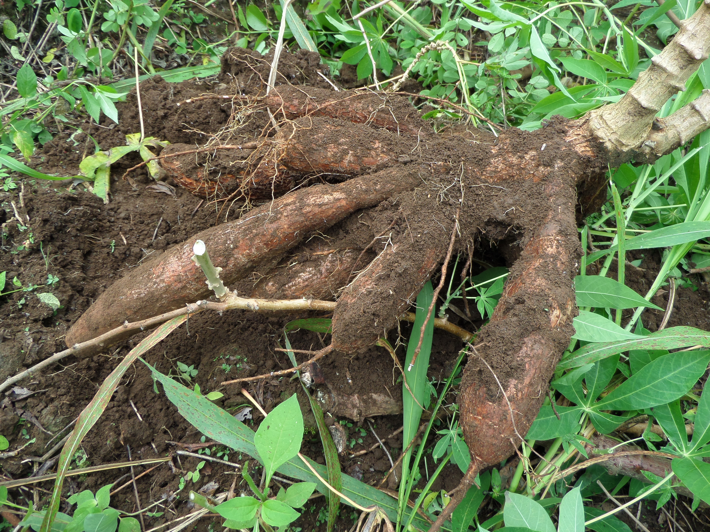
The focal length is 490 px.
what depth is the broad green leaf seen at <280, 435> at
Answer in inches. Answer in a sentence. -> Looking through the camera, the broad green leaf seen at <280, 435> is about 13.2in away.
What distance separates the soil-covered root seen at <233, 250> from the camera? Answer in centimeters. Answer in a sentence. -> Measured from the camera, the soil-covered root seen at <233, 250> is 42.1cm away.
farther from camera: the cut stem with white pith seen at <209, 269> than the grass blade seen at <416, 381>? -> No
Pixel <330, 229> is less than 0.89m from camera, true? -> Yes
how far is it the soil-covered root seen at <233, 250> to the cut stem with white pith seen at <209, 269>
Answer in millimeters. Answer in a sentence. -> The real-world distance between the soil-covered root seen at <233, 250> and the cut stem with white pith seen at <209, 269> is approximately 84mm.
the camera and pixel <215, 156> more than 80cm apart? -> No
